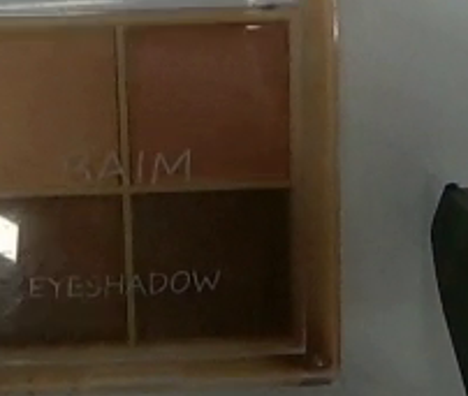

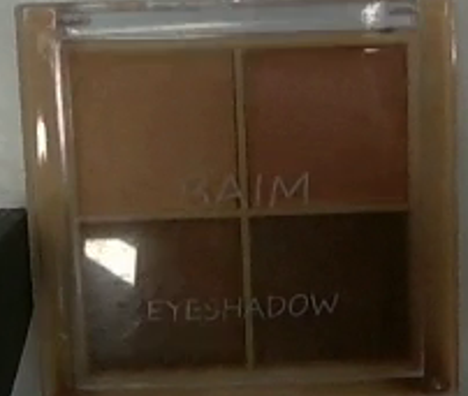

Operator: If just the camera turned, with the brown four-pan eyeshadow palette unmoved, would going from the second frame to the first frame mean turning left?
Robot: no
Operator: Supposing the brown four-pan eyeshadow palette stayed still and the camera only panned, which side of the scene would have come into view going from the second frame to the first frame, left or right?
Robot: right
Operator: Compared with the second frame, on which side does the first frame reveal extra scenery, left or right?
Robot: right
